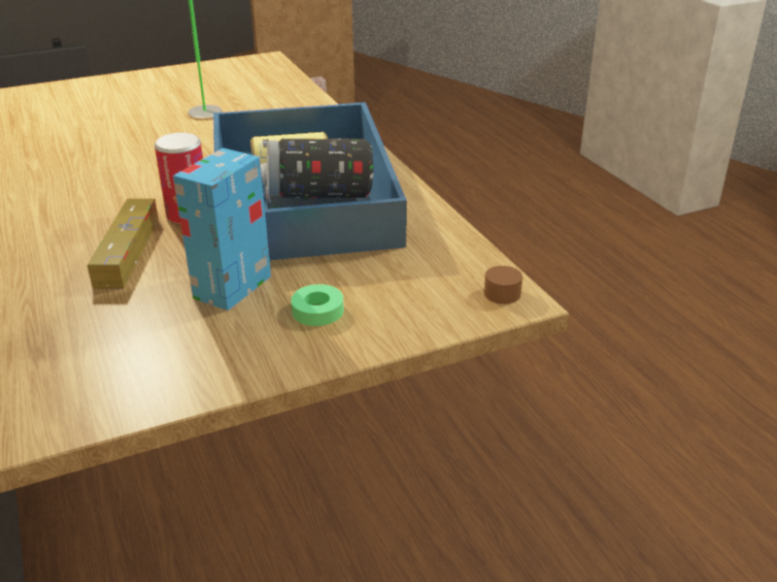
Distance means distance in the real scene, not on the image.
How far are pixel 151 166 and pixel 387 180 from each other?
43.8cm

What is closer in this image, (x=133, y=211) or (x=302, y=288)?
(x=302, y=288)

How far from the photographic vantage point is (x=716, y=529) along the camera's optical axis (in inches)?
70.44

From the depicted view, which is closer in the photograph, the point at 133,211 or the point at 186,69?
the point at 133,211

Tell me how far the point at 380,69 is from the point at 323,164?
131.00 inches

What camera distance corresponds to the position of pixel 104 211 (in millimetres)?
1283

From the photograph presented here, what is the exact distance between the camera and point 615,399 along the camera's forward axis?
2145 millimetres

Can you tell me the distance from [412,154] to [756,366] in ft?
5.435

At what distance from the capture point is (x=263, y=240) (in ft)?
3.558

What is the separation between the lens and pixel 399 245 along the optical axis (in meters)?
1.184

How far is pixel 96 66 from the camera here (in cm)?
398.7

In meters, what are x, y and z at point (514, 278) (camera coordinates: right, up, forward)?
(0.159, 0.015, 1.063)

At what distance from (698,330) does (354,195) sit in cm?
154.6

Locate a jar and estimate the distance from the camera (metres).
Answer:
(320, 168), 1.149 metres

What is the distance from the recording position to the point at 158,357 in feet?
3.207

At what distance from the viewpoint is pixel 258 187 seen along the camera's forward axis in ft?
3.426

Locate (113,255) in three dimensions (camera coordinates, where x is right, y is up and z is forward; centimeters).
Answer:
(-36.1, 4.6, 110.1)

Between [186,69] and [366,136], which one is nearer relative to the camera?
[366,136]
